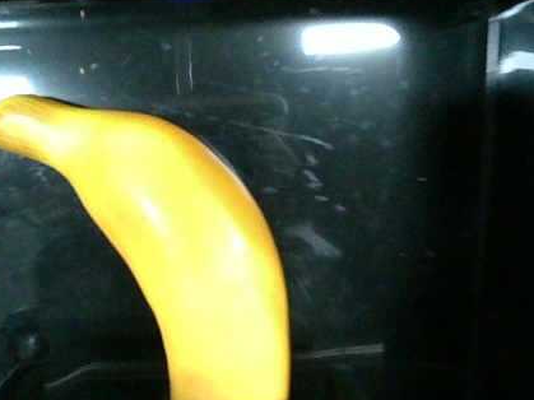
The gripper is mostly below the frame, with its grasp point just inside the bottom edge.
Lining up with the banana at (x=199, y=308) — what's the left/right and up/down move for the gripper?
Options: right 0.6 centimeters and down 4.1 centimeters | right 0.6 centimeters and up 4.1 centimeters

right 0.6 centimeters and up 4.1 centimeters

